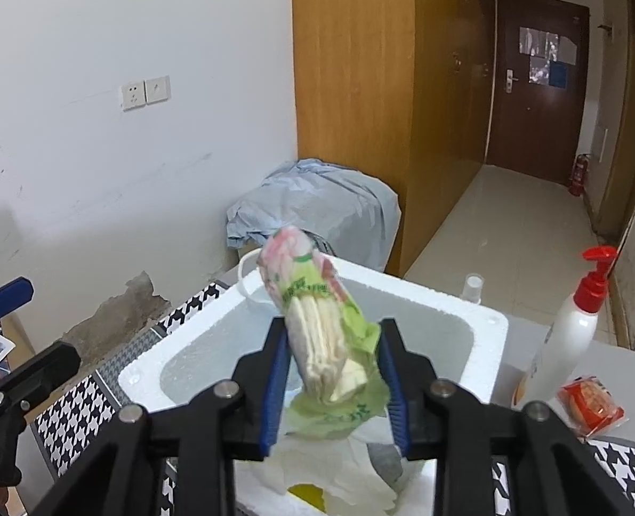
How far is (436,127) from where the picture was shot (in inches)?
57.16

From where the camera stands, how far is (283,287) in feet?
0.37

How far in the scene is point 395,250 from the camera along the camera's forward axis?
1.51m

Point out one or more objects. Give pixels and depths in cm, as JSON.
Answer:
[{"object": "tissue pack", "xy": [320, 323], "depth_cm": 9.7}, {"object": "white foam box", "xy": [485, 333], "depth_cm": 17.5}]

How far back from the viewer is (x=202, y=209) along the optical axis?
1.23 m

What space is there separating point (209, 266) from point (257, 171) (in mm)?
466

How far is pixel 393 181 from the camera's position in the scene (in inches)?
53.31

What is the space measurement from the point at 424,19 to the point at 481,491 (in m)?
1.43

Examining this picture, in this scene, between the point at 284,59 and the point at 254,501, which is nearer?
the point at 254,501

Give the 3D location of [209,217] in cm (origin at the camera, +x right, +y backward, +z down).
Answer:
(-43.9, -126.8, -16.1)

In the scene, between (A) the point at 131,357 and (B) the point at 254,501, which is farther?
(A) the point at 131,357

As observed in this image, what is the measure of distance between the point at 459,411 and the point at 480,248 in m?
2.06

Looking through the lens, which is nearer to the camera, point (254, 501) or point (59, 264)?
point (254, 501)

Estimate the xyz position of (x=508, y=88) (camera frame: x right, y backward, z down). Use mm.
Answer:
(1989, -2658, -1768)

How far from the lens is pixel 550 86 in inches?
92.80

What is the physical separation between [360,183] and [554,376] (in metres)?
1.20

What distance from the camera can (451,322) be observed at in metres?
0.19

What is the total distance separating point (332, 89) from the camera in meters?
1.29
